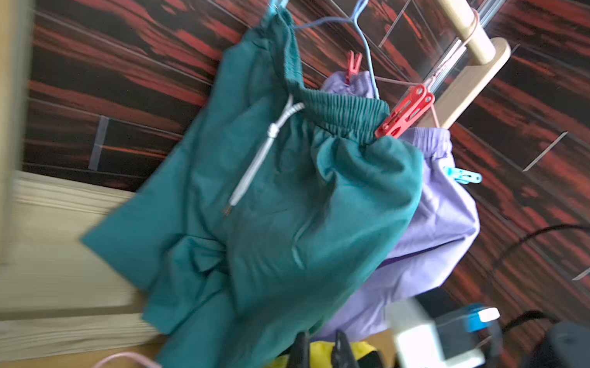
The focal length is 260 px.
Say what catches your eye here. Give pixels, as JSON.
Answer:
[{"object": "light blue wire hanger", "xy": [354, 18]}]

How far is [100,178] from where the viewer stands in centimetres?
51.1

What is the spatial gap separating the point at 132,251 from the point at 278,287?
27.2 centimetres

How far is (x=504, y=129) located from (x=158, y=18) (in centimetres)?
77.8

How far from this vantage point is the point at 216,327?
337 millimetres

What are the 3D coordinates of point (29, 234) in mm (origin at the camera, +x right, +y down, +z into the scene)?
(-371, 67, 397)

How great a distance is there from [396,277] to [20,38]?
0.448 metres

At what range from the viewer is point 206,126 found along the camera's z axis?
43.2 cm

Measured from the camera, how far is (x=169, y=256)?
39.4cm

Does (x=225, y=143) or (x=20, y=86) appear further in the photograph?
(x=225, y=143)

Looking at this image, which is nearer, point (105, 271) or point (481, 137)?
point (105, 271)

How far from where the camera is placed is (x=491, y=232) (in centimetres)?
63.5

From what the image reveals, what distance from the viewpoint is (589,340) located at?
15.4 cm

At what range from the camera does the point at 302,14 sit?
1.571 ft

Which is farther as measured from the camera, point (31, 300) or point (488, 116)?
point (488, 116)

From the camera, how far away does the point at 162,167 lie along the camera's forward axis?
44.2 centimetres

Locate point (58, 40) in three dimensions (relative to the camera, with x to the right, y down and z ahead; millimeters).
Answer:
(-299, -170, 366)

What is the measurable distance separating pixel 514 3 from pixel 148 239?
0.994 m
